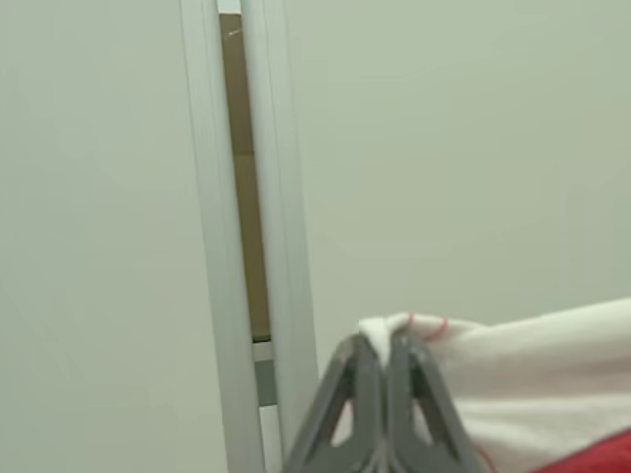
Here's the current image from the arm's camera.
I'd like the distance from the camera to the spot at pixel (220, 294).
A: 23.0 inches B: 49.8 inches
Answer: A
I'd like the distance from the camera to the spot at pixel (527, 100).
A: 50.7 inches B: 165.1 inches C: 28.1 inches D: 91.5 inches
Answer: C
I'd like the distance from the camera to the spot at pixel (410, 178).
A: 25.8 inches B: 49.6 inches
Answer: A
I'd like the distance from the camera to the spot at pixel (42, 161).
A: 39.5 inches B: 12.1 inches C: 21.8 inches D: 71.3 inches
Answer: C
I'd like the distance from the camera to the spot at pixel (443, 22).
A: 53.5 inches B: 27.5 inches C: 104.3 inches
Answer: B
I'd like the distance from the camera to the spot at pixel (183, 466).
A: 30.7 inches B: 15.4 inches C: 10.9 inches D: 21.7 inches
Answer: D
